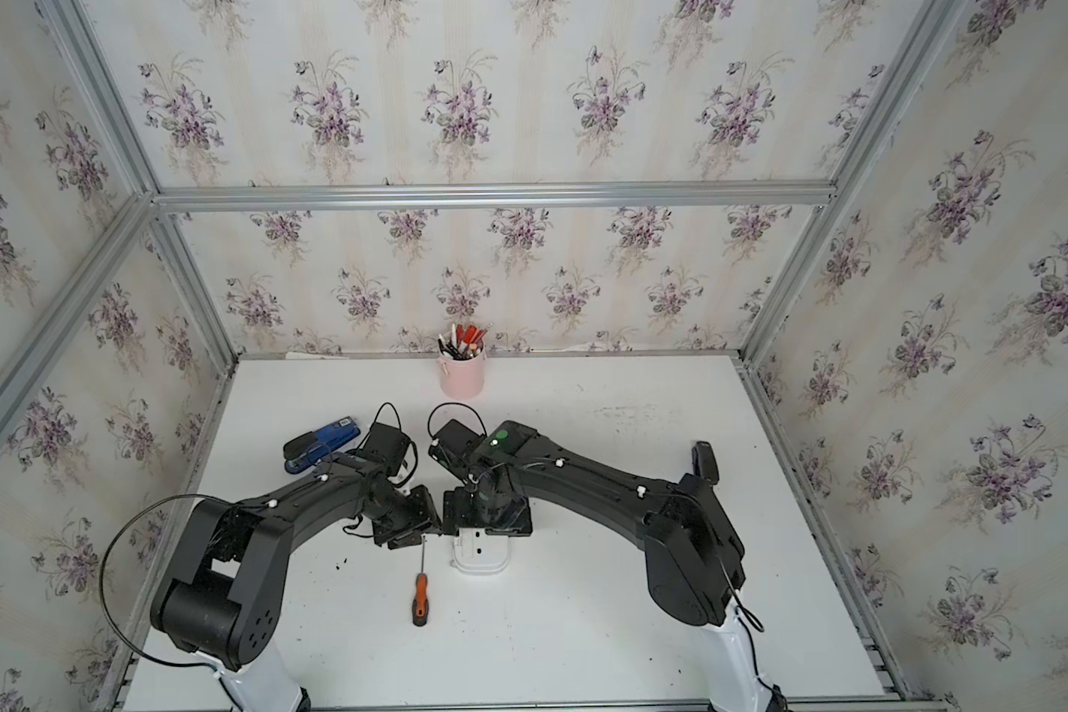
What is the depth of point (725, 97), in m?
0.88
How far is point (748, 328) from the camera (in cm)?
122.8
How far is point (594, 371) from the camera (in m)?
1.25
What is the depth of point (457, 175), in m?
0.97
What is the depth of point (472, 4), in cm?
78.0
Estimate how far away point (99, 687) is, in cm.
83.2
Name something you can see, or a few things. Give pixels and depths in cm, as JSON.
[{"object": "orange handled screwdriver", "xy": [420, 605], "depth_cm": 85.3}, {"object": "red and black pens", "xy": [464, 344], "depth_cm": 111.1}, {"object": "blue black stapler", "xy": [303, 447], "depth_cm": 101.8}, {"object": "pink pen cup", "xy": [464, 379], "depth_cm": 114.8}]
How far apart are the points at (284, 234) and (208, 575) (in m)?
0.73
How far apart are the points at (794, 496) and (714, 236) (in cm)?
51.7
